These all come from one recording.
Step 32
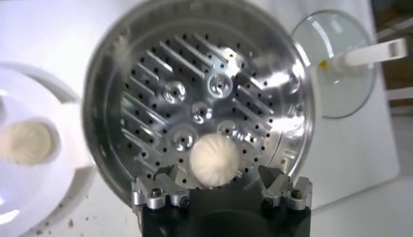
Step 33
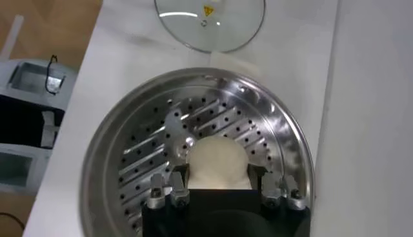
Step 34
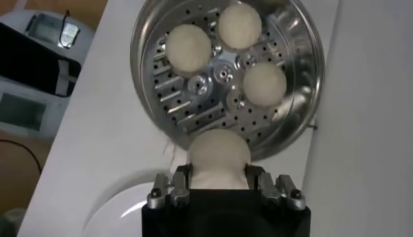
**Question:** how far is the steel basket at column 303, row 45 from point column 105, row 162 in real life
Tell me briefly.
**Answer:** Straight line: 46.2 cm.

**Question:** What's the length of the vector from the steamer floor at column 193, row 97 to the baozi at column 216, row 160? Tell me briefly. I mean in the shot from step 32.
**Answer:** Close to 10.4 cm.

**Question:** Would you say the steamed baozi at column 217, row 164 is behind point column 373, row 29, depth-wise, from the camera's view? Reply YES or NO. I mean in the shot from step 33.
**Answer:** NO.

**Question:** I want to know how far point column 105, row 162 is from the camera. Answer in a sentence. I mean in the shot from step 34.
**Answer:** That's 46.4 cm.

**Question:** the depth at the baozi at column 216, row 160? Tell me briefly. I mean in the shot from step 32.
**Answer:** Approximately 30.2 cm.

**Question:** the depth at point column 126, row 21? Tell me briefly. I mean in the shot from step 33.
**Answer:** Looks like 49.7 cm.

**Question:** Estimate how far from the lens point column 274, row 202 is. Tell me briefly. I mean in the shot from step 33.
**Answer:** Roughly 14.9 cm from the viewpoint.

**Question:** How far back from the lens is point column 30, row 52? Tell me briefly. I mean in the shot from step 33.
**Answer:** Estimated at 111.5 cm.

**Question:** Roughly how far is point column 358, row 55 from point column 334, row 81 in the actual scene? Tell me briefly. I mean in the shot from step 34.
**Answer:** roughly 8.4 cm

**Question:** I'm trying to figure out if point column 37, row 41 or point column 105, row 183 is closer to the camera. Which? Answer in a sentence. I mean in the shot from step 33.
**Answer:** Point column 105, row 183 is closest.

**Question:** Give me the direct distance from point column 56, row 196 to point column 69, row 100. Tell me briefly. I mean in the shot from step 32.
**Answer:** Roughly 18.6 cm in a straight line.

